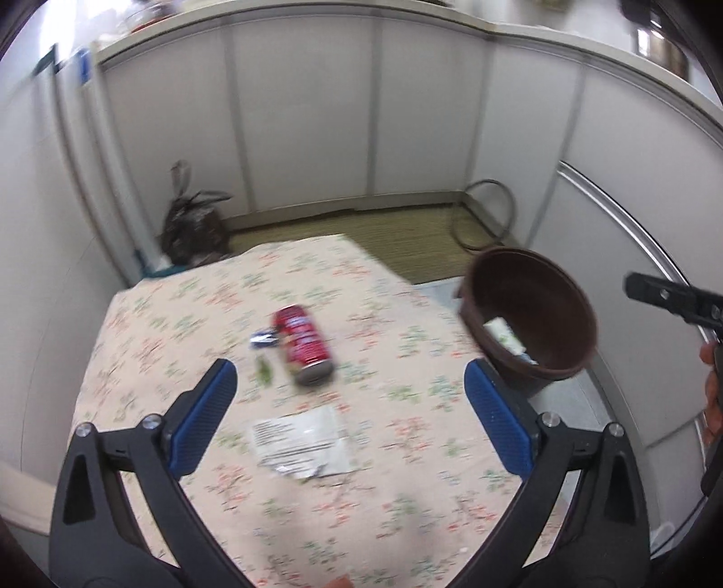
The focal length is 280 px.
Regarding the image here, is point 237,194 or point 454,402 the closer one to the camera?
point 454,402

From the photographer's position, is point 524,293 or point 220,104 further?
point 220,104

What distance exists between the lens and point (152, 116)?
52.8 cm

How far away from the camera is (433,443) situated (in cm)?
25.7

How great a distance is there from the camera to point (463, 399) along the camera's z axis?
29.0 centimetres

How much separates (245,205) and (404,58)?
2.250ft

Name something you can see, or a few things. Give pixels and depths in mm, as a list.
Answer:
- small blue-and-white scrap (263,339): 340 mm
- flat white printed wrapper (301,441): 259 mm
- red cylindrical drink can (302,343): 288 mm

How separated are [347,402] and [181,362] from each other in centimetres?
22.3

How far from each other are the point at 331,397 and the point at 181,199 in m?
0.651

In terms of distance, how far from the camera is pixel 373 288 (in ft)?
1.354

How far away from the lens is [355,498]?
0.711 ft

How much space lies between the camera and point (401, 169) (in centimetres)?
89.3

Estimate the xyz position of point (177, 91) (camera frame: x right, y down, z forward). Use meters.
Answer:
(-0.469, -0.526, 0.508)

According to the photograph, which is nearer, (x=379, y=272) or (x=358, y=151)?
(x=379, y=272)

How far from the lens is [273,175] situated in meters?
0.796

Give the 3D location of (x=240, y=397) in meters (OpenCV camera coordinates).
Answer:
(-0.129, 0.132, 0.290)

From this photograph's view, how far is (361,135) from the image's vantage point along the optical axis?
771 mm

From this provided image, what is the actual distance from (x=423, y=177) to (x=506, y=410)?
98.9cm
